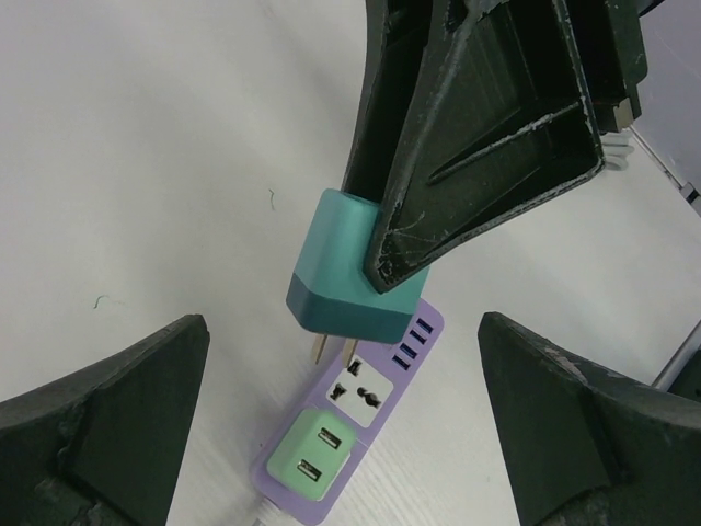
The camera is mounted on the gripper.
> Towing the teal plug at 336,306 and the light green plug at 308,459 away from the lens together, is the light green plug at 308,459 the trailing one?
no
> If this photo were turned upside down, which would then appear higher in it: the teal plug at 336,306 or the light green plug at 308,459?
the light green plug
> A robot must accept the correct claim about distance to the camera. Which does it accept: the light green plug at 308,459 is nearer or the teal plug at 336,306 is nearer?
the teal plug is nearer
